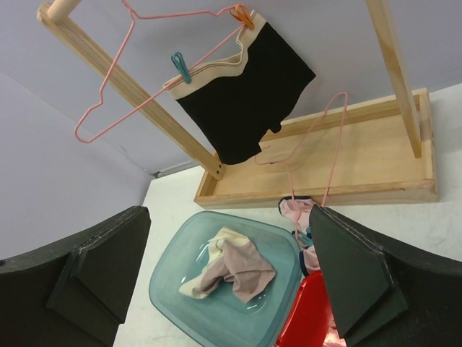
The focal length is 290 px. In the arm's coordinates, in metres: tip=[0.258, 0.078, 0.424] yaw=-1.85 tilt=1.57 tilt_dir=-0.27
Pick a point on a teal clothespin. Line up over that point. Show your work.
Teal clothespin: pixel (177, 57)
Where the gripper would land: (392, 338)
Offset right in the image ≈ -0.152 m
Offset up in the image ≈ 0.407 m
Image right, in the arm's axes = (cos(yaw), sin(yaw)) = (cos(-1.85), sin(-1.85)) = (-0.276, -0.961)
Image up, in the arm's axes = (-sin(yaw), cos(yaw)) = (0.961, -0.276)
Move = offset right × image right + offset up × image up = -0.152 × (-0.276, -0.961) + 0.407 × (0.961, -0.276) = (0.433, 0.034) m
Goal = tip + move = (0.258, 0.078) + (0.433, 0.034) = (0.691, 0.112) m
Distance to move = √(0.433² + 0.034²) = 0.434 m
Lined up before the move (within 0.02 m)? 0.434 ≥ 0.02, so no
